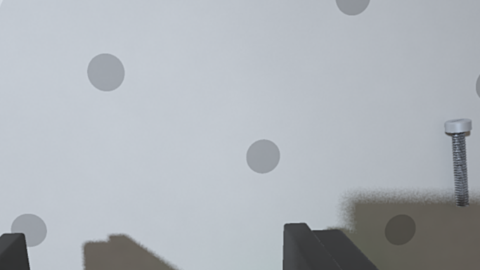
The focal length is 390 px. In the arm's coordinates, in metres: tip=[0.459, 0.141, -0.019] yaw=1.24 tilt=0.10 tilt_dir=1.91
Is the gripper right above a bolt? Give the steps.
Bolt: at (459, 158)
Going straight down, the gripper lands at: (156, 220)
Gap right in the image ~ 0.105 m
Gap up in the image ~ 0.017 m
Image right, in the arm's axes = (cos(yaw), sin(yaw)) = (cos(1.24), sin(1.24)) = (0.325, 0.946)
Image up, in the arm's axes = (-sin(yaw), cos(yaw)) = (-0.946, 0.325)
Move = gap right * image right + gap up * image up = 0.105 * (0.325, 0.946) + 0.017 * (-0.946, 0.325) = (0.018, 0.105) m
New position = tip + move = (0.459, 0.141) + (0.018, 0.105) = (0.477, 0.246) m
Distance to move = sqrt(0.018**2 + 0.105**2) = 0.107 m
Lined up (within 0.02 m)? 0.107 >= 0.02, so no
